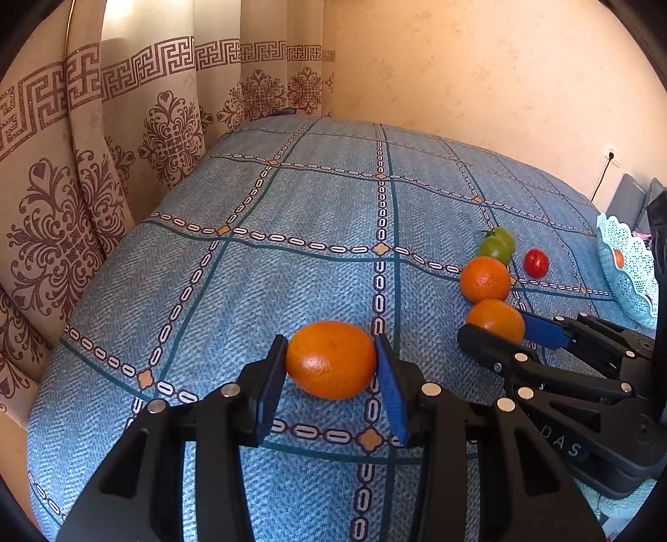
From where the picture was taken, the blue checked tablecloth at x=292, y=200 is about nine inches away.
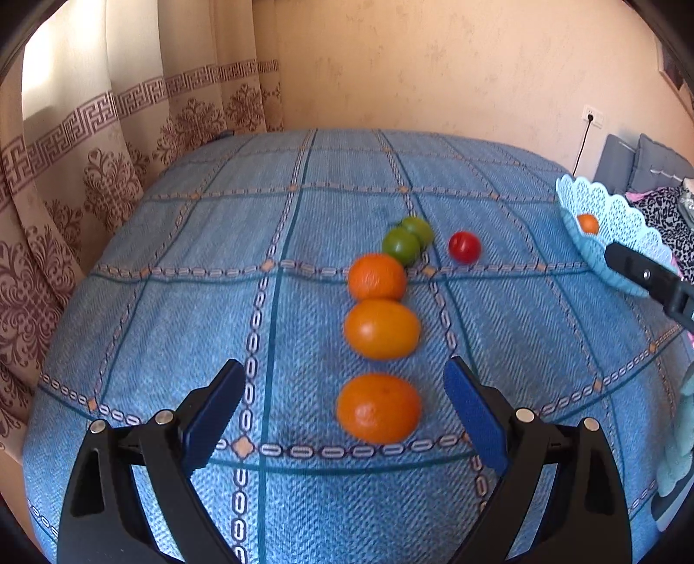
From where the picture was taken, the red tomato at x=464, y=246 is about eight inches away.
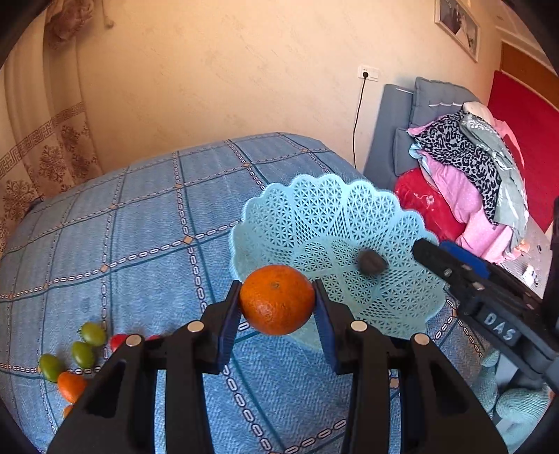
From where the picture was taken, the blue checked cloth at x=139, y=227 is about ten inches away.
